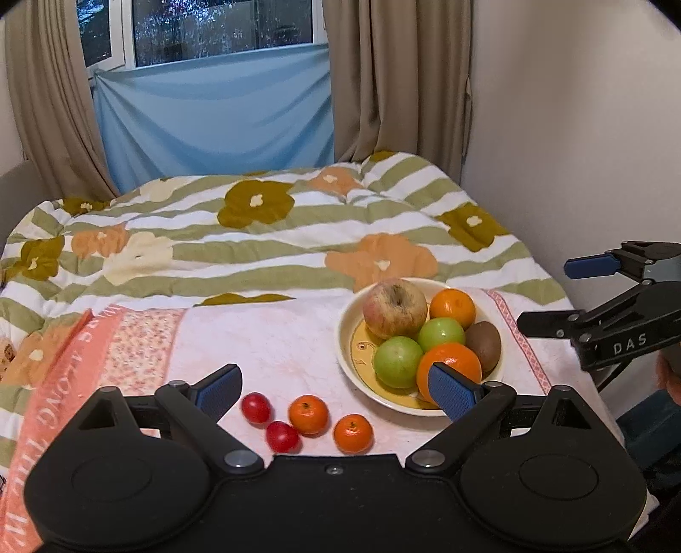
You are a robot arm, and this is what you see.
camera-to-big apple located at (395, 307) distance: 33.4 centimetres.
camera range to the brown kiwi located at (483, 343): 31.8 centimetres.
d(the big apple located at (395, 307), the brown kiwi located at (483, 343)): 10.7 centimetres.
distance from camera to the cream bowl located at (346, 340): 36.1 centimetres.
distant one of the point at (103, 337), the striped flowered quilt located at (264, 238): The striped flowered quilt located at (264, 238).
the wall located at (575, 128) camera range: 66.4 centimetres.
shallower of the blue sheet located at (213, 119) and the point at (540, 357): The point at (540, 357).
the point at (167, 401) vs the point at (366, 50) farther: The point at (366, 50).
